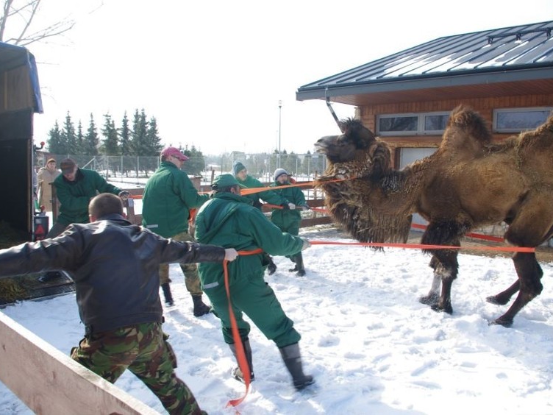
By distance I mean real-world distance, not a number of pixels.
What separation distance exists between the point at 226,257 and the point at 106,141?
48432 millimetres

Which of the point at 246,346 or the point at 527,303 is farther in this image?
the point at 527,303

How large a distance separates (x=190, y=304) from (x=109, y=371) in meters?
3.30

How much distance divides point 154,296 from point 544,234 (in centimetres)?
436

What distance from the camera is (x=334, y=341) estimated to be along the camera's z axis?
182 inches

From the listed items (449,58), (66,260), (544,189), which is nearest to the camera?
(66,260)

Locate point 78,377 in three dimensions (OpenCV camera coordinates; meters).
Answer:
(-0.74, 0.64, 1.73)

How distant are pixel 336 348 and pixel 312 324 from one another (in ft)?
2.17

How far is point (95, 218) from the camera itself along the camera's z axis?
274cm

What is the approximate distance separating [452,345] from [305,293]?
2.26 metres

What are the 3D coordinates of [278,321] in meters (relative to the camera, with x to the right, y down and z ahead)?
(0.01, 0.88, 3.54)

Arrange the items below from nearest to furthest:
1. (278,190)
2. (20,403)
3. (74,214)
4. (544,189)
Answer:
(20,403), (544,189), (74,214), (278,190)

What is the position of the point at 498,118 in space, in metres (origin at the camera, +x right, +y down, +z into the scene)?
(4.73, -1.89, 9.65)

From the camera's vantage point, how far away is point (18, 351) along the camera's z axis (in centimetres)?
214

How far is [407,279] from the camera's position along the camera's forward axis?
6.92 meters

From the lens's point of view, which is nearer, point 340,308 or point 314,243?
point 314,243

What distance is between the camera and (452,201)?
5172 mm

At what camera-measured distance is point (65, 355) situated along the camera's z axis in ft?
6.25

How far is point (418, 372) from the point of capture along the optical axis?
3951 millimetres

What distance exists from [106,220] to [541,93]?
9076mm

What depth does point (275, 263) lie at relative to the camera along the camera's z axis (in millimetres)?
8345

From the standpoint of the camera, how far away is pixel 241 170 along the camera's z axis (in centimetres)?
732

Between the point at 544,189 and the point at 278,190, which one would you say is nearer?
the point at 544,189
